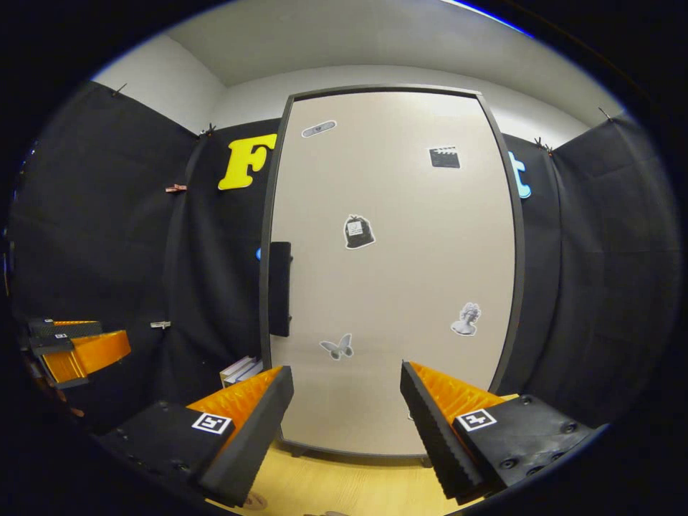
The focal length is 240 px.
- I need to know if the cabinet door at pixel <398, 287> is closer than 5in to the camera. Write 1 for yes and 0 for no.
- 0
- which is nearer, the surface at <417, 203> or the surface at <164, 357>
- the surface at <417, 203>
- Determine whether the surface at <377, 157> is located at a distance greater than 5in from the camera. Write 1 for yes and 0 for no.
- 1
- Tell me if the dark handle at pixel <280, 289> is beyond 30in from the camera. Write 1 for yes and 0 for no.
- 0
